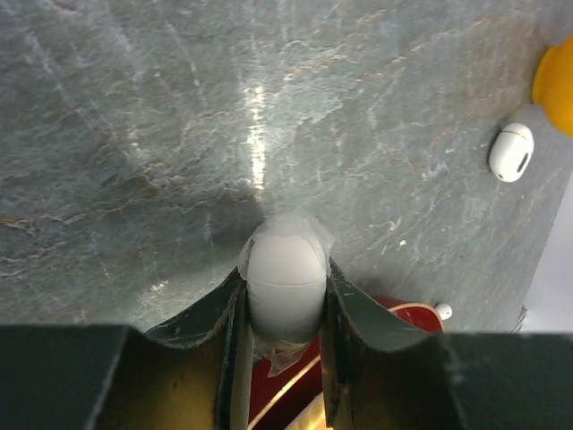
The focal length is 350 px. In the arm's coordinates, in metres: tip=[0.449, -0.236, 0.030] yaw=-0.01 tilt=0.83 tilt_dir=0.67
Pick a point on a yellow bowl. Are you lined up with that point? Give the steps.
Yellow bowl: pixel (553, 76)
Spot straight below the gripper: (260, 243)
Gap right in the image ≈ 0.295 m
Gap up in the image ≈ 0.069 m
Image right, in the arm's axes = (cos(yaw), sin(yaw)) = (cos(-0.01), sin(-0.01)) = (1.000, -0.010)
Image up, in the arm's axes = (-sin(yaw), cos(yaw)) = (0.010, 1.000)
Move = gap right × image right + gap up × image up = 0.295 × (1.000, -0.010) + 0.069 × (0.010, 1.000) = (0.296, 0.066) m
Goal = tip + move = (0.449, -0.236) + (0.296, 0.066) = (0.745, -0.170) m
Distance to move = √(0.296² + 0.066²) = 0.303 m
Lined up (within 0.02 m)? 0.303 ≥ 0.02, so no
